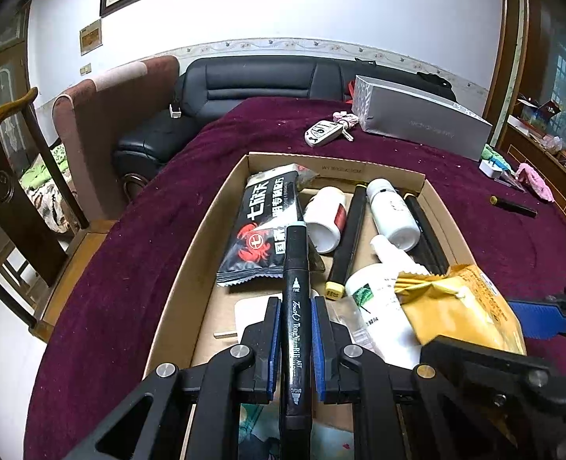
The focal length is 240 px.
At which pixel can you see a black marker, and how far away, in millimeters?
(294, 332), 100 millimeters

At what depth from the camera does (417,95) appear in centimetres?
47.1

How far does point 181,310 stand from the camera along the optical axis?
0.123 meters

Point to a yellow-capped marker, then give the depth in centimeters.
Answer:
[345, 238], 18.1 centimeters

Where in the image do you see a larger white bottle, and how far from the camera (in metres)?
(379,309), 0.117 metres

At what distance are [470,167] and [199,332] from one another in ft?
1.719

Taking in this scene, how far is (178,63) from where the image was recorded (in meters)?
1.290

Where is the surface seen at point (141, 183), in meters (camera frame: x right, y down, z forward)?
(-0.712, -0.240, 1.055)

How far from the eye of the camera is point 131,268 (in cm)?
16.5

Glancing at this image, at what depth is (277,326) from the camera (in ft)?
0.306

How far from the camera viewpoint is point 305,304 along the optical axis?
11.0cm

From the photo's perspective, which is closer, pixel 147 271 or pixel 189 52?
pixel 147 271

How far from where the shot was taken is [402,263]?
152 mm

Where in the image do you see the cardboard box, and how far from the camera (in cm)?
(198,254), 15.0 cm

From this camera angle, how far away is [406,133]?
1.280 feet

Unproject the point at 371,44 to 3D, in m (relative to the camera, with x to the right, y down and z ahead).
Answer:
(0.551, -1.217, 1.143)

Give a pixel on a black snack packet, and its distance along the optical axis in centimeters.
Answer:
(263, 230), 16.0 centimeters

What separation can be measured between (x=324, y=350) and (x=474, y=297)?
0.059 metres

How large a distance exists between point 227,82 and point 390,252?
1.417 metres

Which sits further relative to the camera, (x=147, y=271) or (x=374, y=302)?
(x=147, y=271)

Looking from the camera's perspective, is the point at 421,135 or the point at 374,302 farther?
the point at 421,135

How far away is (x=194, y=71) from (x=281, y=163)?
141.2 centimetres
